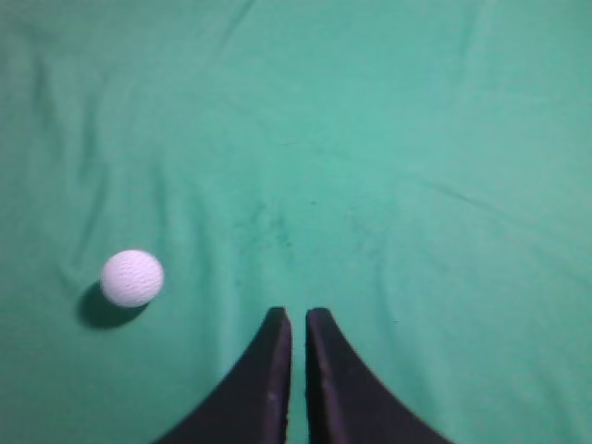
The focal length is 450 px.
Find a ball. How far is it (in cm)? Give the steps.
Location: (132, 277)
Opposite edges: (131, 250), (131, 307)
Span in pixels = 307 − 250 = 57 px
Actual span ≈ 3.8 cm
Depth = focal length × actual span / span in pixels = 450 × 3.8 / 57 = 30.0 cm
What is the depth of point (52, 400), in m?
0.298
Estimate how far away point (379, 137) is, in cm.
41.3
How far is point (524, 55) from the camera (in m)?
0.468
